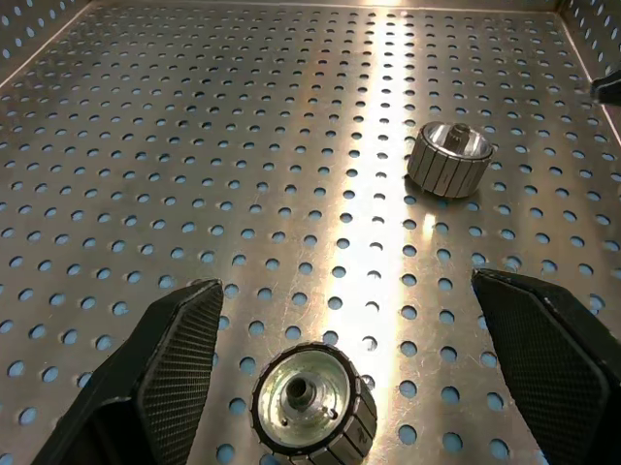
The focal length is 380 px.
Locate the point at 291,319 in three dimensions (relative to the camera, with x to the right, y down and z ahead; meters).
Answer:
(-0.010, 0.036, 0.163)

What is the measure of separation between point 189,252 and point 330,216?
0.072 m

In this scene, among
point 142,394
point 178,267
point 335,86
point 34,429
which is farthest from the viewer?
point 335,86

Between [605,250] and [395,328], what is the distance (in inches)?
4.44

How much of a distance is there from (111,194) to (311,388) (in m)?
0.158

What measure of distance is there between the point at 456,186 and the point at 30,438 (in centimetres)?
21.1

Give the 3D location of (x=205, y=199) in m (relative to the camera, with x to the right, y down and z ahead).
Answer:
(-0.060, -0.020, 0.205)

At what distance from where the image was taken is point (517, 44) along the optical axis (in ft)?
0.970

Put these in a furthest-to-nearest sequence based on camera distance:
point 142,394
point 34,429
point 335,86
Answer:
1. point 335,86
2. point 34,429
3. point 142,394

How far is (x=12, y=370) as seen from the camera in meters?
0.153

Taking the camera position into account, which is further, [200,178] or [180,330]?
[200,178]

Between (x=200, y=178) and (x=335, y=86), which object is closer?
(x=200, y=178)

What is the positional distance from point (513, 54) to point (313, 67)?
0.154 metres

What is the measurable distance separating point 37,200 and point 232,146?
0.371 feet

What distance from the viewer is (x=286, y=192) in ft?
0.686

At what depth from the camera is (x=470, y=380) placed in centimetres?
14.5

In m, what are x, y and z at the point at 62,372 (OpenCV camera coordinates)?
(-0.104, 0.056, 0.152)

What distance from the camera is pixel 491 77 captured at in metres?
0.269

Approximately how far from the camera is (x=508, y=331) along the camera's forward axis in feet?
0.287

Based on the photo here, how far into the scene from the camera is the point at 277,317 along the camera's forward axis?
6.44 inches

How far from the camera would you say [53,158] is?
0.229m

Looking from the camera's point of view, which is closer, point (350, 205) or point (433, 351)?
point (433, 351)

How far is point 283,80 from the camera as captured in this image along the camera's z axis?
0.882ft
